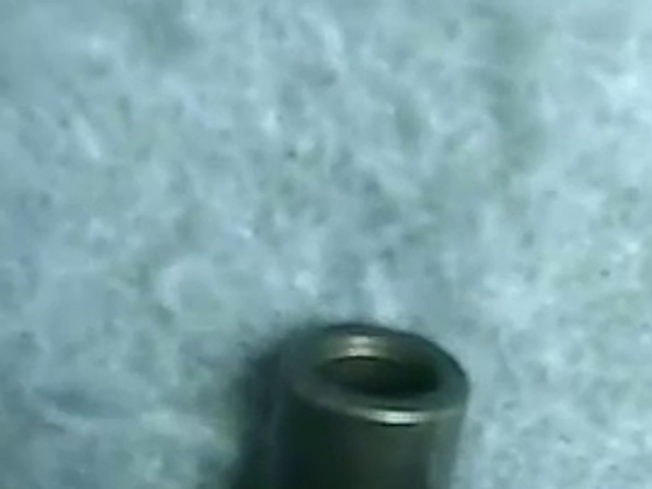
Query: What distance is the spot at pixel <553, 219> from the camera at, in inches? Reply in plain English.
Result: From where the picture was taken, the spot at pixel <553, 219> is about 4.2 in away.
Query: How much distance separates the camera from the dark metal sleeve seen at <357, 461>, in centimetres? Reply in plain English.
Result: The estimated depth of the dark metal sleeve seen at <357, 461> from the camera is 9.8 cm.
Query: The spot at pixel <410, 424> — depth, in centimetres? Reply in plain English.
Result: The spot at pixel <410, 424> is at a depth of 9.7 cm.
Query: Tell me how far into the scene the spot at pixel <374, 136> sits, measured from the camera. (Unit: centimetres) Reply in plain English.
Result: Looking through the camera, the spot at pixel <374, 136> is about 10.5 cm away.
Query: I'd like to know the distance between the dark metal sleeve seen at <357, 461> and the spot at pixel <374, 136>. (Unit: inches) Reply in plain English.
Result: The distance of the dark metal sleeve seen at <357, 461> from the spot at pixel <374, 136> is about 1.2 in.
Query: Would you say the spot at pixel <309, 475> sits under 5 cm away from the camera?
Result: No.
